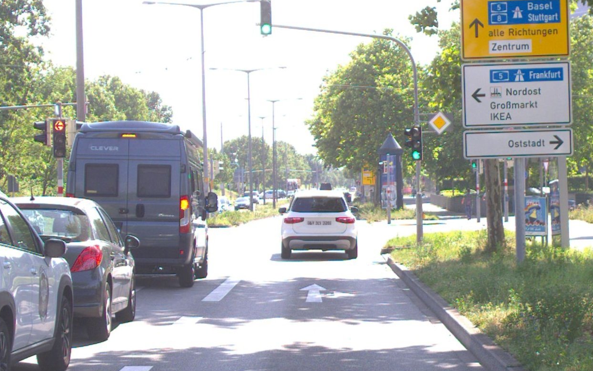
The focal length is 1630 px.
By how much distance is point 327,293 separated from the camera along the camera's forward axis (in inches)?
1005

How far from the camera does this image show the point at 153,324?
18992 mm

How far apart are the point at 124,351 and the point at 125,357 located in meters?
0.54

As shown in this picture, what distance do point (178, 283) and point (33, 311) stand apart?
1583cm

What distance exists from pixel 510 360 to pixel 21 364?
14.0 ft

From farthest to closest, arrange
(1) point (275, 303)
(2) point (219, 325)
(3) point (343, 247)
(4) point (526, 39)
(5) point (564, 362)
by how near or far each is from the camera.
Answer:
(3) point (343, 247)
(4) point (526, 39)
(1) point (275, 303)
(2) point (219, 325)
(5) point (564, 362)

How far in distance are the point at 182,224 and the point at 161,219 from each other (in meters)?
0.36

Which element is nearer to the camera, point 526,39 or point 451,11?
point 526,39

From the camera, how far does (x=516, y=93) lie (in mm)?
29240

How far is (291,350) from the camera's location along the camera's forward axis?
16.0m

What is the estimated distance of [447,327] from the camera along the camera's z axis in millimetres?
18956

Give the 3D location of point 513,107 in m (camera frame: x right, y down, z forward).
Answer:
(3.91, -1.39, 29.27)

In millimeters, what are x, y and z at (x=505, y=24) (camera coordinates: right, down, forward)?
(3760, -2869, 29260)

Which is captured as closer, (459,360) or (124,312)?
(459,360)

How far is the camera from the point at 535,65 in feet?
95.9

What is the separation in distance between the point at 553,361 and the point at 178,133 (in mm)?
14377

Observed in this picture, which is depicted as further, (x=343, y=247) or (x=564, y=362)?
(x=343, y=247)

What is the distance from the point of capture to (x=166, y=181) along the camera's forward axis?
26.3 m

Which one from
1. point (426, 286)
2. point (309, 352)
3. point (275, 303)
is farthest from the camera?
point (426, 286)

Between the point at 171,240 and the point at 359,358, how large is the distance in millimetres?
11240

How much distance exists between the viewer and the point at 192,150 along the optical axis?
26.3 metres

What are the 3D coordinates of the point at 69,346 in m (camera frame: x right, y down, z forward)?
(-1.90, 1.34, 13.67)

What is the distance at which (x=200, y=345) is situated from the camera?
643 inches
